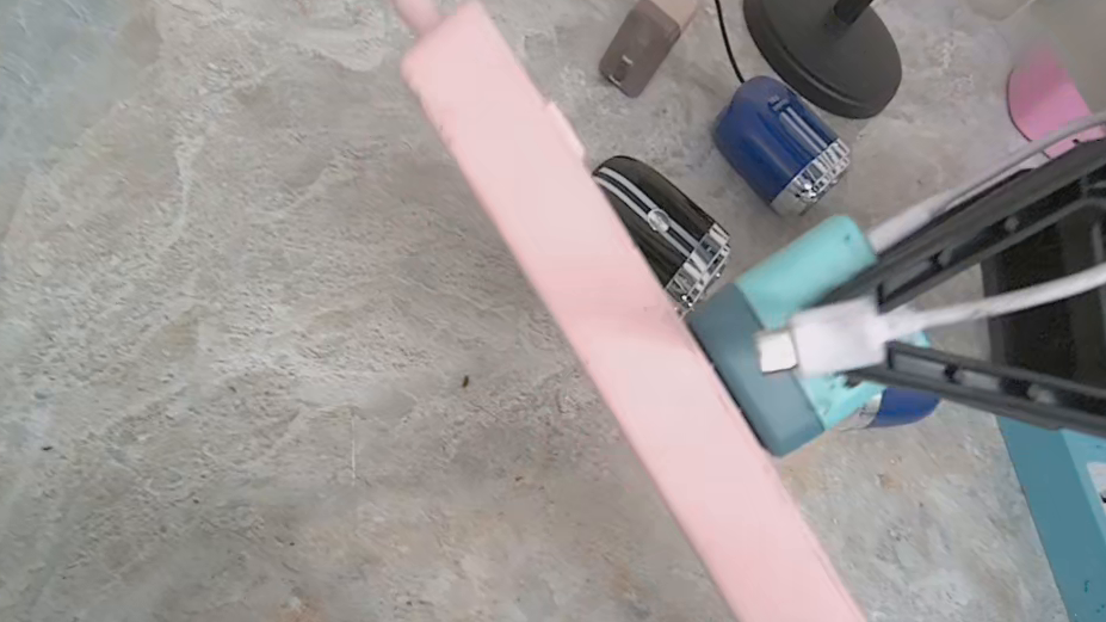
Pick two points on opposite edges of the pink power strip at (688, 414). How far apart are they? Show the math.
True span ~ 2.6 cm
Edges: (632, 449), (725, 392)
Apparent span = sqrt((725 - 632)**2 + (449 - 392)**2) = 109 px
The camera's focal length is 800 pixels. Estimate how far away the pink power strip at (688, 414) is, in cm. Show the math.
Depth = focal length * true span / apparent span = 800 * 2.6 / 109 = 19.1 cm
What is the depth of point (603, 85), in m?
0.395
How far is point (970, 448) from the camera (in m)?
0.383
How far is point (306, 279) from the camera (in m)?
0.285
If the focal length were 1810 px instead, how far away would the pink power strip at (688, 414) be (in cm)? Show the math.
Depth = focal length * true span / apparent span = 1810 * 2.6 / 109 = 43.2 cm
